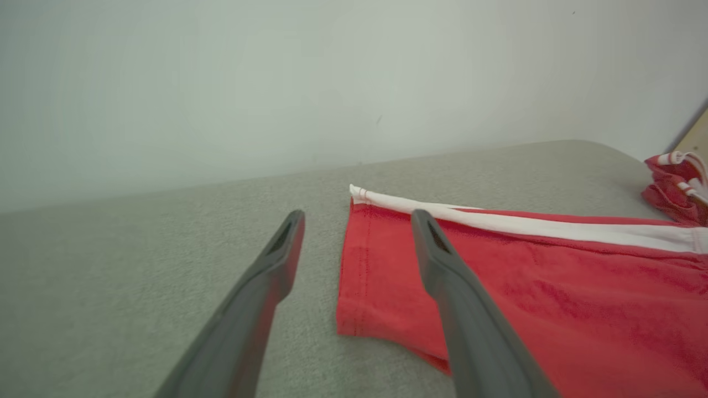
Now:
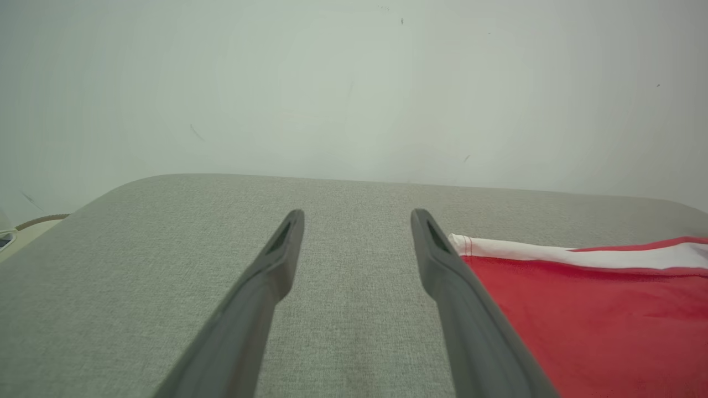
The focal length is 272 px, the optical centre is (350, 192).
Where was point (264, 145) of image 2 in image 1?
[83, 144]
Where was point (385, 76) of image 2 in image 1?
[249, 17]
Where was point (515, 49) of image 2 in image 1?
out of view
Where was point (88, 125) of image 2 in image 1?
out of view
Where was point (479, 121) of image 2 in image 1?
[387, 74]
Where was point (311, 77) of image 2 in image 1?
[126, 27]
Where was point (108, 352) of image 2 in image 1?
out of view
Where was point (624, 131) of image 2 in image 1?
[533, 71]
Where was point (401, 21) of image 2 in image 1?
out of view
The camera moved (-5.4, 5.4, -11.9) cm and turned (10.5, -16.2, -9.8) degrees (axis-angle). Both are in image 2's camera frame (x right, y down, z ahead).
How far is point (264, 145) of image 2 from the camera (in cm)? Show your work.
Same point in image 1: (83, 144)
Lens distortion: too large to triangulate
Estimated depth ≈ 55.6 cm
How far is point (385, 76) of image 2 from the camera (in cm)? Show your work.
Same point in image 1: (249, 17)
Lens distortion: small
Without the rotation = (249, 17) rotated by (-10.5, 16.2, 9.8) degrees = (358, 80)
Shift in x = 358 − 385 = -27 px
Pixels from centre = 358 − 350 = 8 px
Depth = (focal length × move right − pixels from centre × move ahead) ÷ shift = (272 × (-5.4) − 8 × (-11.9)) ÷ (-27) = (-1468.8 − (-95.2)) ÷ (-27) = -1373.6 ÷ (-27) = 50.9 cm
